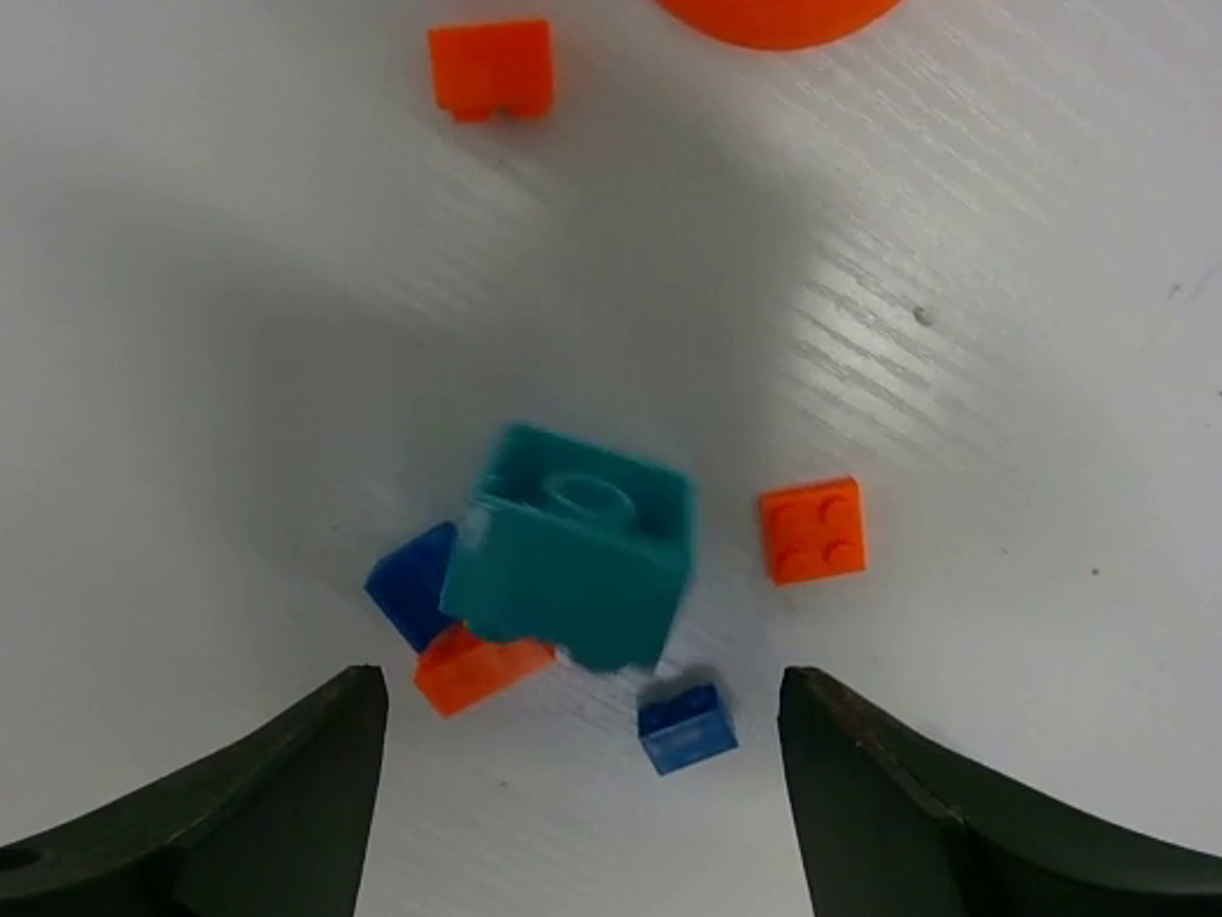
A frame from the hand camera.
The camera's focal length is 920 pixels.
quick q: the teal brick at (571, 557) or the small orange brick at (808, 522), which is smaller in real life? Format: JSON
Answer:
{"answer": "small orange brick"}
In the picture, is the teal brick at (571, 557) further left or further right than the small orange brick at (808, 522)? Format: JSON
Answer:
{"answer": "left"}
